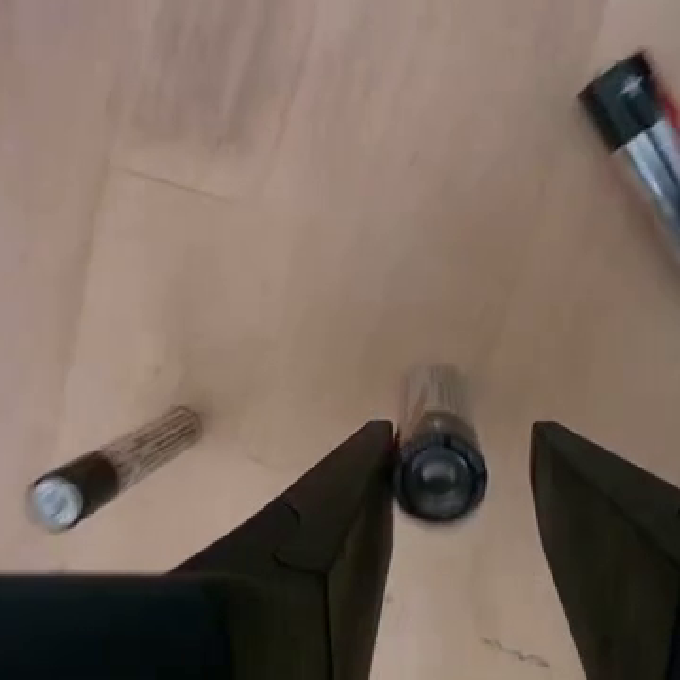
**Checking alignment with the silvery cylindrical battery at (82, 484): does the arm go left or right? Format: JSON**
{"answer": "left"}

